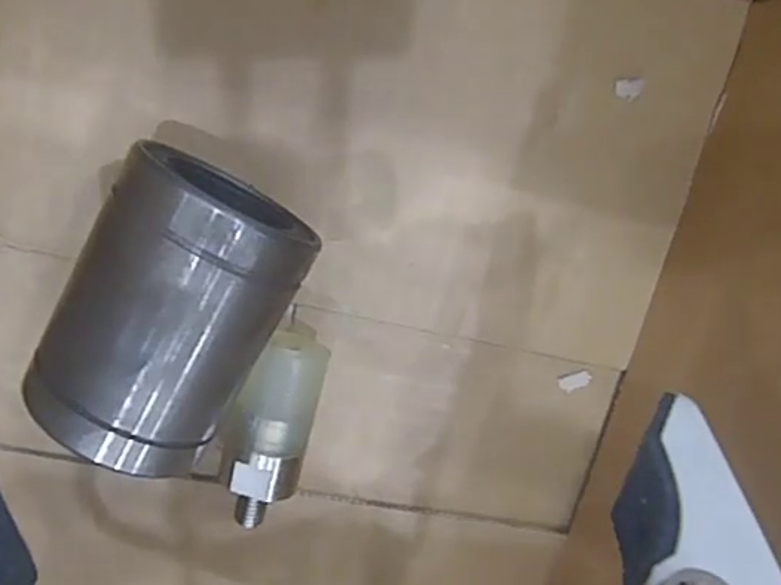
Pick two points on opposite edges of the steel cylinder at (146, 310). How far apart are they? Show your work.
Physical span ≈ 4.7 cm
Edge pixels: (71, 273), (253, 364)
Apparent span = √((253 - 71)² + (364 - 273)²) = 203 px
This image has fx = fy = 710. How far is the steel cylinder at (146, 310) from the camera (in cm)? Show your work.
Depth = focal length · physical span / apparent span = 710 · 4.7 / 203 = 16.4 cm
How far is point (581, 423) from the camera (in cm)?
23.4
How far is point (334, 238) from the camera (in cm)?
20.8
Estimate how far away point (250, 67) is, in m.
0.191
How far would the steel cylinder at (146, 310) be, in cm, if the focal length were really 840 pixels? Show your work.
Depth = focal length · physical span / apparent span = 840 · 4.7 / 203 = 19.4 cm
